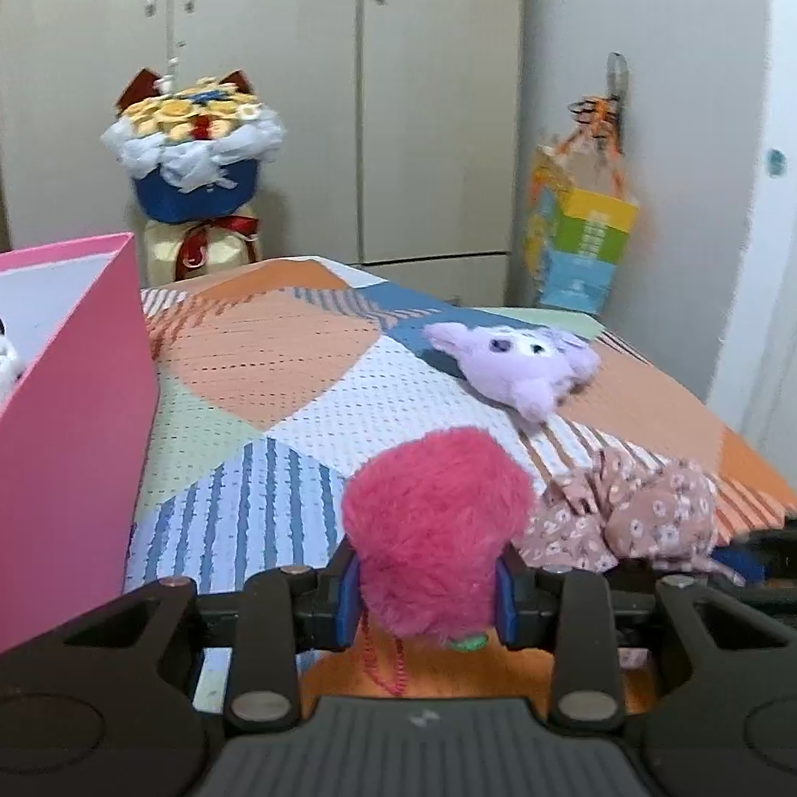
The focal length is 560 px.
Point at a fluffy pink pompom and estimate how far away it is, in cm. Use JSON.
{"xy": [435, 529], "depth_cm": 12.3}
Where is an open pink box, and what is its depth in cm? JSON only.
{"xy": [34, 477], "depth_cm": 13.2}
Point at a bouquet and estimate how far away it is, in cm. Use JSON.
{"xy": [195, 149], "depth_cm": 64.3}
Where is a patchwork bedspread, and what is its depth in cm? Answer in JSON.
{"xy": [296, 373], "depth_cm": 36.4}
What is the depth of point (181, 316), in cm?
41.4
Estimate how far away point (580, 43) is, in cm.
83.1
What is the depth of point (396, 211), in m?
1.075
